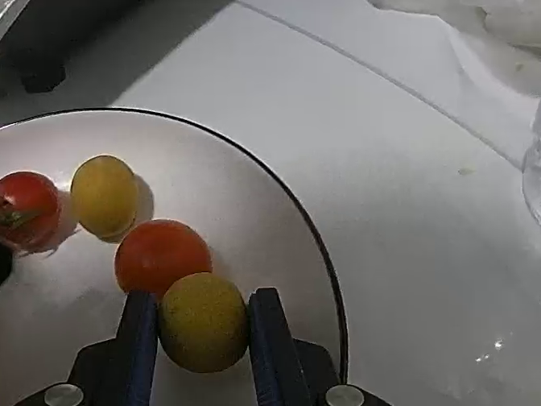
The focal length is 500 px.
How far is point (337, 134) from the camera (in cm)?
19.8
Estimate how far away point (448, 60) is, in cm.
22.0
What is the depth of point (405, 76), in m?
0.215
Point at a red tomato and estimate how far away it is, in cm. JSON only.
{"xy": [164, 256], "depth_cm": 13.7}
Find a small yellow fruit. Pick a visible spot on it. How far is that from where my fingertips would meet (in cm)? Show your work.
Where the fingertips would meet: at (205, 308), depth ≈ 12.9 cm
Small yellow fruit: at (204, 323), depth ≈ 11.2 cm
Ahead = object depth - fingertip depth = 11.2 - 12.9 = -1.7 cm
Right of the fingertips ≈ 0.0 cm
Down from the fingertips ≈ -0.1 cm
Total distance = √(ahead² + right² + down²) = √((-1.7)² + 0.0² + (-0.1)²) = 1.7 cm
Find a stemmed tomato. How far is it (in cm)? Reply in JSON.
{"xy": [25, 206], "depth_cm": 15.9}
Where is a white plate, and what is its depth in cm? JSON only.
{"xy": [208, 158], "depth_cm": 16.0}
